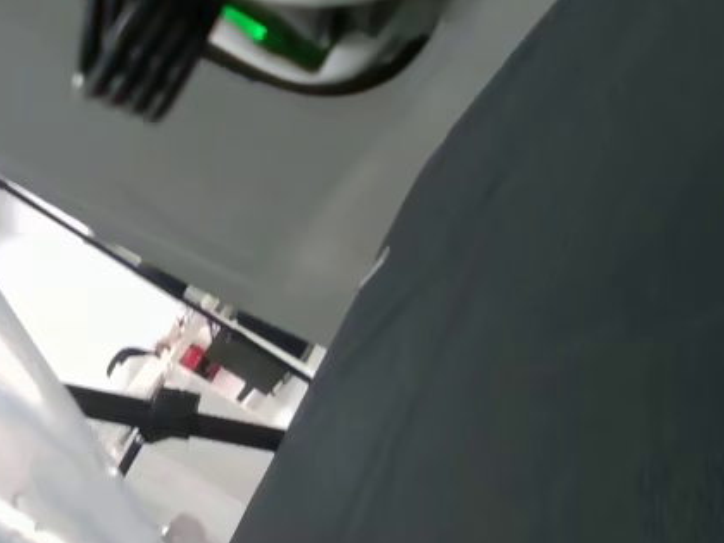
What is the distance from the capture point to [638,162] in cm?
37.7

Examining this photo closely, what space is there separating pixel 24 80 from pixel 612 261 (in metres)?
1.79

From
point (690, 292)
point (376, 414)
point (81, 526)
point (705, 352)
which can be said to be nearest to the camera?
point (81, 526)

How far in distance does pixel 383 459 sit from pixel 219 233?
1.68 meters

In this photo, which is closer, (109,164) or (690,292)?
(690,292)

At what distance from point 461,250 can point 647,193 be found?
0.21 m

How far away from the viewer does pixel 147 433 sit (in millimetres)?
719

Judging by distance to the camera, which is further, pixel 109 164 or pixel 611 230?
pixel 109 164

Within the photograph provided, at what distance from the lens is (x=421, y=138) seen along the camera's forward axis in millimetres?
1793

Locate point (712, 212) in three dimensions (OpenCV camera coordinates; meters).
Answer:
(0.097, -0.016, 0.289)

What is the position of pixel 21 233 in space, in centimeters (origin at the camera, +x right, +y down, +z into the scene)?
(-134.1, -14.7, 428.8)

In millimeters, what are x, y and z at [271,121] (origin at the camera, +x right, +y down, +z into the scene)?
(-157, -263, 1872)

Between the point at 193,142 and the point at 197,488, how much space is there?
651mm

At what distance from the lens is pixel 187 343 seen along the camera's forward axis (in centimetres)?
432.1

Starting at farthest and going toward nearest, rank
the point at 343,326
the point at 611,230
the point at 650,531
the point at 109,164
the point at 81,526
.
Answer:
the point at 109,164
the point at 343,326
the point at 611,230
the point at 650,531
the point at 81,526

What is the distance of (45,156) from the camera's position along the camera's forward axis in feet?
6.83

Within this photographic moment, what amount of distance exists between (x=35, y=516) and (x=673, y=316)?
0.19 metres

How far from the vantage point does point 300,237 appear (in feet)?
6.67

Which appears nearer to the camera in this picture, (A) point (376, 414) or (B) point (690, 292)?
(B) point (690, 292)

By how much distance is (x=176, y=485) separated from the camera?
2006mm

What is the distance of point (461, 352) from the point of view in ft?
1.43

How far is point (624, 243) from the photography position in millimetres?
338

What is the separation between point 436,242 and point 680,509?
436 millimetres
